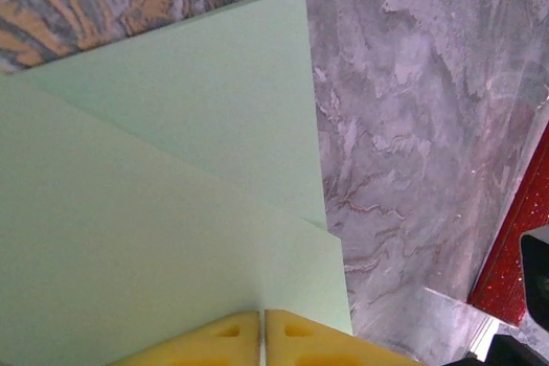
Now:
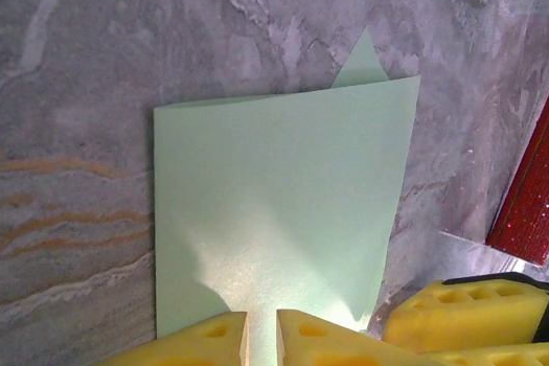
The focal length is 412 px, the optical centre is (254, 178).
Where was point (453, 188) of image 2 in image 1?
[445, 250]
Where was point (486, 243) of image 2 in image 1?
[468, 302]
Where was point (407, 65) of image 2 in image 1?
[422, 148]
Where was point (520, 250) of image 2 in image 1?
[498, 310]
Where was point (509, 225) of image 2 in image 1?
[489, 286]
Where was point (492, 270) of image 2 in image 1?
[469, 330]
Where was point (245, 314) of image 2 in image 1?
moved
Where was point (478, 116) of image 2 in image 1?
[469, 188]
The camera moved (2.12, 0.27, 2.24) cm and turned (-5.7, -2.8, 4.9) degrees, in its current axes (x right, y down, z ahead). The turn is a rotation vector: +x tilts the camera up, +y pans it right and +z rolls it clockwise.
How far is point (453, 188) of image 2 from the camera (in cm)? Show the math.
Same point in image 1: (445, 250)
Lens distortion: small
With the camera's turn undone = (445, 250) rotated by (5.7, 2.8, -4.9) degrees = (472, 192)
Parallax in x = 472 - 453 = 19 px
Pixels from centre = 472 - 254 = 218 px
Depth = (focal length * move right - pixels from centre * move ahead) / parallax = (412 * 2.12 - 218 * 2.24) / 19 = (873.44 - 488.32) / 19 = 385.12 / 19 = 20.3 cm
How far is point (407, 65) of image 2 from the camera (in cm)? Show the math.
Same point in image 1: (422, 148)
Lens distortion: small
With the camera's turn undone = (422, 148) rotated by (5.7, 2.8, -4.9) degrees = (443, 90)
Parallax in x = 443 - 407 = 36 px
Pixels from centre = 443 - 254 = 189 px
Depth = (focal length * move right - pixels from centre * move ahead) / parallax = (412 * 2.12 - 189 * 2.24) / 36 = (873.44 - 423.36) / 36 = 450.08 / 36 = 12.5 cm
